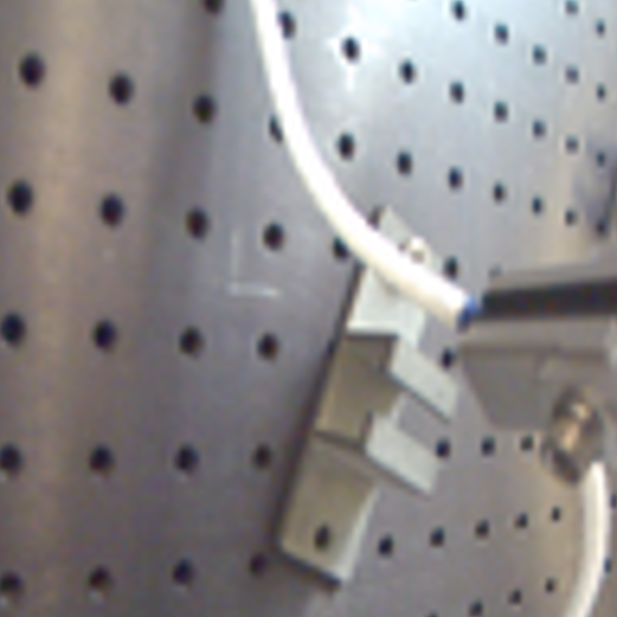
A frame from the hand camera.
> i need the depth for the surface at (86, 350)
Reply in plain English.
From the look of it, the surface at (86, 350) is 16.9 cm from the camera.
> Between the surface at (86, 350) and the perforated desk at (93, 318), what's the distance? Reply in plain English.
Straight-line distance, the surface at (86, 350) to the perforated desk at (93, 318): 0.6 cm.
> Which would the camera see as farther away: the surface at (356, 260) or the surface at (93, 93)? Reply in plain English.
Between the surface at (356, 260) and the surface at (93, 93), the one lying at greater depth is the surface at (356, 260).
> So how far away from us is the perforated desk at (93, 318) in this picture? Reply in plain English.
The camera's distance to the perforated desk at (93, 318) comes out to 17.0 cm.
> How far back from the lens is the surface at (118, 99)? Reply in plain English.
The distance from the camera to the surface at (118, 99) is 18.1 cm.
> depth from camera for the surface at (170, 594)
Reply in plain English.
The depth of the surface at (170, 594) is 18.2 cm.
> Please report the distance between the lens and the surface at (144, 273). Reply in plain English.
The estimated depth of the surface at (144, 273) from the camera is 17.8 cm.
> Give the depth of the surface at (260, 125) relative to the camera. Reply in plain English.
From the look of it, the surface at (260, 125) is 19.7 cm from the camera.
